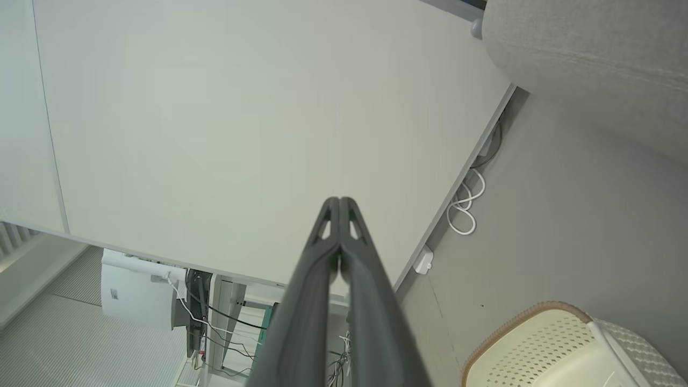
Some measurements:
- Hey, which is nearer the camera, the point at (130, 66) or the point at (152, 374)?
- the point at (130, 66)
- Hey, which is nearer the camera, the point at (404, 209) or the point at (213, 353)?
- the point at (404, 209)
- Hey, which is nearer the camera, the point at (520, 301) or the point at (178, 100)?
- the point at (520, 301)
